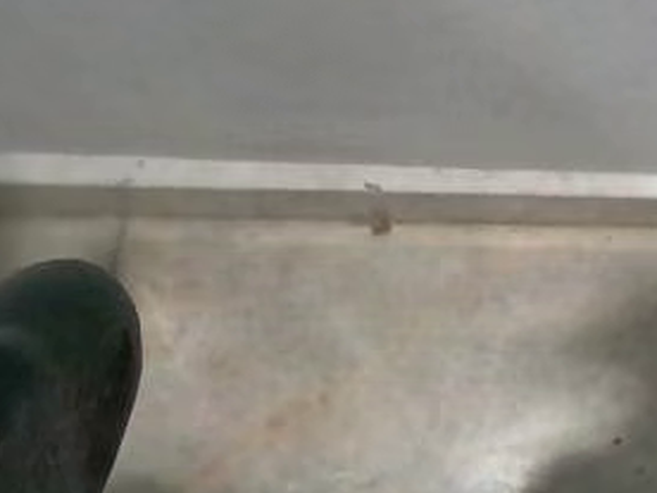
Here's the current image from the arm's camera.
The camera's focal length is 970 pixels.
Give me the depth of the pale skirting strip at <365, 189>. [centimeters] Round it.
59 cm.
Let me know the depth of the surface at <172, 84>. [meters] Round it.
0.43 m.
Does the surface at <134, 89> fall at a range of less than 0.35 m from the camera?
No.
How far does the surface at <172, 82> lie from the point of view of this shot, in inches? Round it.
17 in.
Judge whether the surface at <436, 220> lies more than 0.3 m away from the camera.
Yes.
